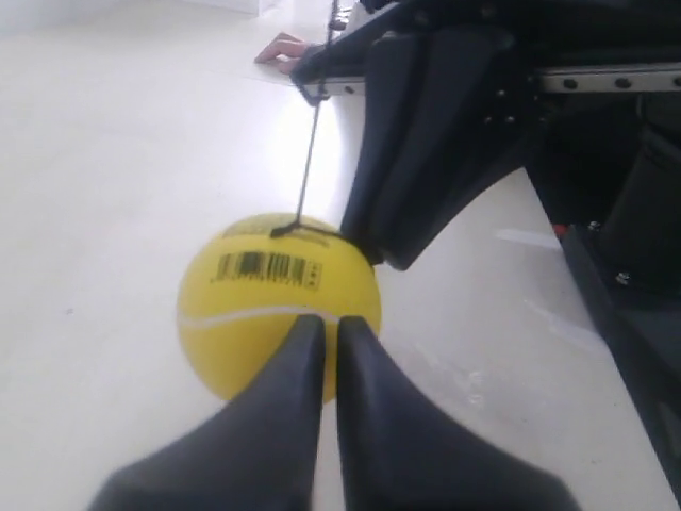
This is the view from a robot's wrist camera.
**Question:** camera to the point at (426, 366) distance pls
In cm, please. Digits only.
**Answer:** 32.1

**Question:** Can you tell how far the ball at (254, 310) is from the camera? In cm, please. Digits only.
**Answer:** 11.6

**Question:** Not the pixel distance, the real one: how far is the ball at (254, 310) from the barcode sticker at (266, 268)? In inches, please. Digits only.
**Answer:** 0.4

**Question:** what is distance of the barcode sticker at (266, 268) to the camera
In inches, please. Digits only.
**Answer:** 4.6

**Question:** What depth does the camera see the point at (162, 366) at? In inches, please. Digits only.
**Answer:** 11.5

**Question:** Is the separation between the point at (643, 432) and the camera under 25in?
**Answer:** Yes

